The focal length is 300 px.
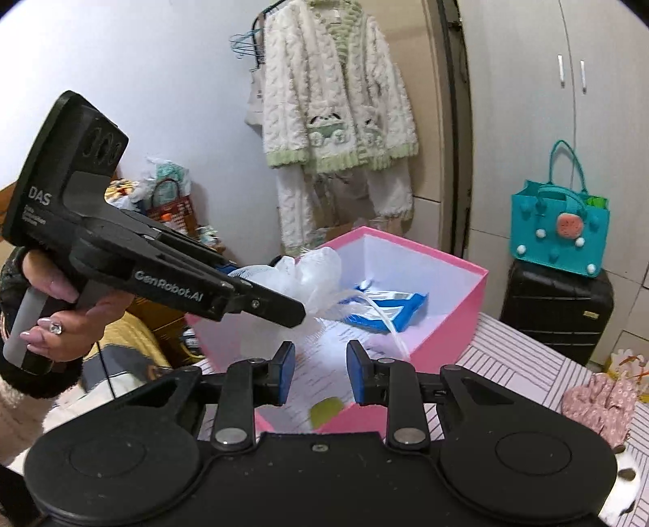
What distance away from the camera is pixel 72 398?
57.9cm

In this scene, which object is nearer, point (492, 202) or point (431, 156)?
point (492, 202)

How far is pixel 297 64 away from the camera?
0.723m

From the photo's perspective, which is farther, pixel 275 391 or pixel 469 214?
pixel 469 214

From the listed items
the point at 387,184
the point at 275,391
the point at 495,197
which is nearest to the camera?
the point at 275,391

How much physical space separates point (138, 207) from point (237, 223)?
0.560m

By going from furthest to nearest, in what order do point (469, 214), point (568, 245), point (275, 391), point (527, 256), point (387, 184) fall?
point (387, 184)
point (469, 214)
point (527, 256)
point (568, 245)
point (275, 391)

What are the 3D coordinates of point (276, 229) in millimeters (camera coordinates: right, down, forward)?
(-230, -296, 1631)

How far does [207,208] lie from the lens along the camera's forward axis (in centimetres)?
135.9

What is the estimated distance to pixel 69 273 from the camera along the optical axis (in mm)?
136

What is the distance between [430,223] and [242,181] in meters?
0.911

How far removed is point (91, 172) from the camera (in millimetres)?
135

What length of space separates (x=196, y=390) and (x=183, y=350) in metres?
1.145

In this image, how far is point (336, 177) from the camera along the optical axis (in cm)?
138.3

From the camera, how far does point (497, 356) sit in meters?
0.330

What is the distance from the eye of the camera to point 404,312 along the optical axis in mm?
362

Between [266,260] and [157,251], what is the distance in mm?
1557

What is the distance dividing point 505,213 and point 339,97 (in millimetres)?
649

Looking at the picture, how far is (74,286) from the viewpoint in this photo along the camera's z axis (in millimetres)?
139

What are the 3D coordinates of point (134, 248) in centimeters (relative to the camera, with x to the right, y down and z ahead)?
(-8.1, -1.5, 11.5)

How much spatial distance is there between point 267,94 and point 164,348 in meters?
0.969

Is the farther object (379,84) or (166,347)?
(166,347)

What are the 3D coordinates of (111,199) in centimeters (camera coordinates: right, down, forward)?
(-75.0, -30.3, 87.9)
